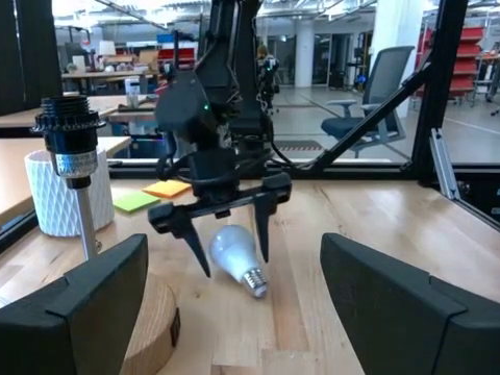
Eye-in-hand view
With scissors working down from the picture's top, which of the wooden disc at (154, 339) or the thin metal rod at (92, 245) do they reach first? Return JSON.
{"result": "the thin metal rod"}
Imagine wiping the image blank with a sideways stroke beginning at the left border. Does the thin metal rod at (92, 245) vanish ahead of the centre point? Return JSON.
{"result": "yes"}
